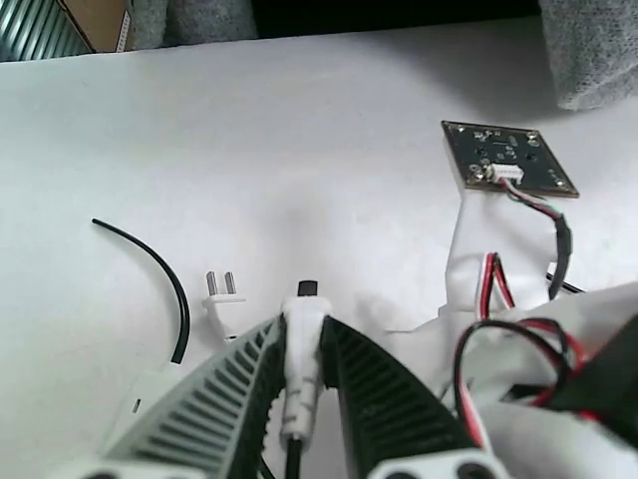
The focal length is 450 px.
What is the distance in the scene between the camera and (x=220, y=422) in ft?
0.292

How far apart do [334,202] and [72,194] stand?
0.493ft

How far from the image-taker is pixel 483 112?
287mm

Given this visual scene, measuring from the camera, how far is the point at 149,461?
0.258 ft

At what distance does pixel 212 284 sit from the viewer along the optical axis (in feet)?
0.776

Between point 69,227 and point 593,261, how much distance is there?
28.5 cm

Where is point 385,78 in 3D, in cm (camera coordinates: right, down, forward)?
(4.8, -10.3, 29.5)

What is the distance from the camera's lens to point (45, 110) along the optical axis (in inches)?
11.11

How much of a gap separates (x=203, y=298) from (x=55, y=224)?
0.317 feet

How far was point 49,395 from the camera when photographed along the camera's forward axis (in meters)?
0.223

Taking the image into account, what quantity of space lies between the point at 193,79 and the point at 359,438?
26.4 cm

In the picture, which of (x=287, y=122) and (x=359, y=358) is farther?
(x=287, y=122)

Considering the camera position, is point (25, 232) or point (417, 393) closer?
point (417, 393)

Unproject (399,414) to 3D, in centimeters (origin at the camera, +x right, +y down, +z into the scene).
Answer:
(1.7, 3.5, 9.0)

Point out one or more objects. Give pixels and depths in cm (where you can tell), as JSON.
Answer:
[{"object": "white plug", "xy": [301, 310], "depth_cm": 13.2}, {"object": "black cord", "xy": [172, 277]}, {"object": "loose two-prong plug", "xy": [222, 294], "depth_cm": 23.2}]

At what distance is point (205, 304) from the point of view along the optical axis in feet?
0.765

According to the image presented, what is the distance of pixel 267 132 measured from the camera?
0.277m
